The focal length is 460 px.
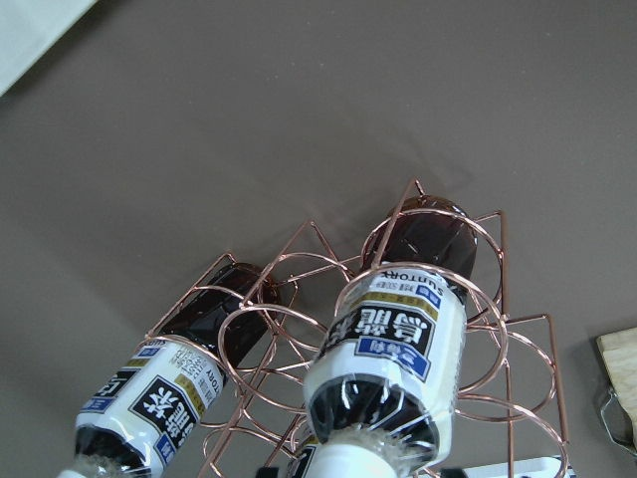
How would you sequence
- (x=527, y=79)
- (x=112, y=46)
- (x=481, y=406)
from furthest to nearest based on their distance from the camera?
(x=481, y=406)
(x=112, y=46)
(x=527, y=79)

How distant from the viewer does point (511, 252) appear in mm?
353

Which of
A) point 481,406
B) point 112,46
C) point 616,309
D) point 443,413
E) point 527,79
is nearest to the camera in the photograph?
point 443,413

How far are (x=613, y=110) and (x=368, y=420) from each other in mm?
250

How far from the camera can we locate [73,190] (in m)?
0.381

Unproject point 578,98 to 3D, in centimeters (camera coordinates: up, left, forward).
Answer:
(8.6, -15.9, 28.3)

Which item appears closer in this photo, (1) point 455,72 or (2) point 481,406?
(1) point 455,72

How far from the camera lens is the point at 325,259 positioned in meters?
0.378

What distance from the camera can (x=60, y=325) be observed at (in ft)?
1.595

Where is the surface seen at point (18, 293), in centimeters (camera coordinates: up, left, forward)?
(-5.7, 30.6, 46.6)

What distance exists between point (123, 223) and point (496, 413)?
40.1cm

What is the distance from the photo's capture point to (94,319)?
1.550ft

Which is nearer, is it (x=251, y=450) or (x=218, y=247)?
(x=218, y=247)

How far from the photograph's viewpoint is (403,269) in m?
0.215

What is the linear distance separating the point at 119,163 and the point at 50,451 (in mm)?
525

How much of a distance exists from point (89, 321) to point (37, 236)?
107 mm

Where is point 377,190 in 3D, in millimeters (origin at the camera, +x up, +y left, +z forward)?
(35, -43, 340)

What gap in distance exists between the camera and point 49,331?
1.622 feet

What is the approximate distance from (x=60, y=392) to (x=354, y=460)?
21.31 inches

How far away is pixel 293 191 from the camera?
35.1 centimetres

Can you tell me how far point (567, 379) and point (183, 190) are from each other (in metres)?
0.380

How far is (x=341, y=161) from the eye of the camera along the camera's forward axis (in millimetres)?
331

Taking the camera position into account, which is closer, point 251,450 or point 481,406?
point 481,406
